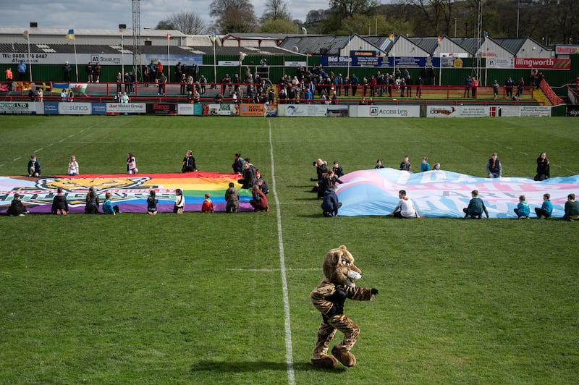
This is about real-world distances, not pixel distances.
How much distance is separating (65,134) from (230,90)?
16363mm

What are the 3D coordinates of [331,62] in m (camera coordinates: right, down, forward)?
(4.19, -13.07, 65.19)

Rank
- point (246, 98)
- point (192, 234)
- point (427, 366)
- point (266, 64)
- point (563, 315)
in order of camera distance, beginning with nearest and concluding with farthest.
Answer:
point (427, 366) < point (563, 315) < point (192, 234) < point (246, 98) < point (266, 64)

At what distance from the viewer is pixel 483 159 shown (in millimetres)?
32938

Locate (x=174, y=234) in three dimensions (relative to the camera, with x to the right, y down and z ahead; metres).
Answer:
(-3.34, 1.21, 18.84)

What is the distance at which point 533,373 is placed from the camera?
1018 cm

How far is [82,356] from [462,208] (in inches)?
557

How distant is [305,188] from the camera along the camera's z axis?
26.2 metres

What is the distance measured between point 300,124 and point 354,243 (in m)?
28.7

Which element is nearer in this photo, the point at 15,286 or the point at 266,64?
the point at 15,286

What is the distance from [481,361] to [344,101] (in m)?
42.3

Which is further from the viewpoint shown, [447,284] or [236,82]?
[236,82]

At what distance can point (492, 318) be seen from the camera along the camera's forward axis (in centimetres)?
1238

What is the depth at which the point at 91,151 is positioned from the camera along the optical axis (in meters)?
34.7

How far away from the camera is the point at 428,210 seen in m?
21.2

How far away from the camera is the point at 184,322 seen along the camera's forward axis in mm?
12164

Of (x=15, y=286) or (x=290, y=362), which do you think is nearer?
(x=290, y=362)

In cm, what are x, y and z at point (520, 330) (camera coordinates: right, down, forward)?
(421, 252, 1182)

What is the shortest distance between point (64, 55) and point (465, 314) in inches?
2286

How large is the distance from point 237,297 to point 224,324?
1.52 m

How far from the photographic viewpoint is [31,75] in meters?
59.7

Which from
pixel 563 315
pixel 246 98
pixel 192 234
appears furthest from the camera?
pixel 246 98

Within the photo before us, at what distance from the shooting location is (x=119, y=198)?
73.8ft
